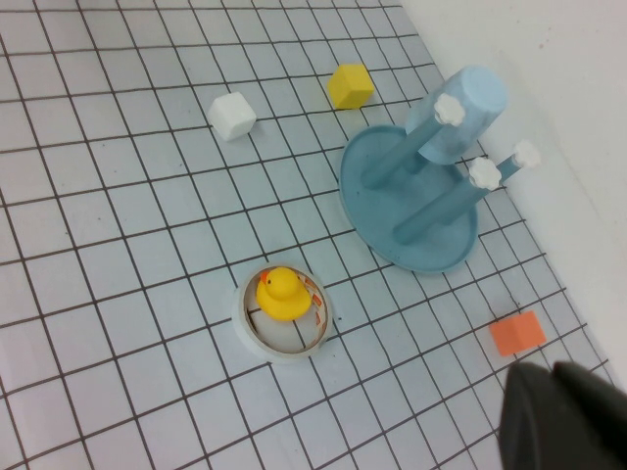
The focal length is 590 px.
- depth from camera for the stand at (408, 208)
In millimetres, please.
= 669
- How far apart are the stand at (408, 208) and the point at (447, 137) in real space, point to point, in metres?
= 0.099
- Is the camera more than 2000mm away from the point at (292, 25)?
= nope
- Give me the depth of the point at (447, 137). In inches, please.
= 23.7
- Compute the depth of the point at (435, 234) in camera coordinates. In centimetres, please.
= 67.1
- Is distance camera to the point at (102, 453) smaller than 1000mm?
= yep
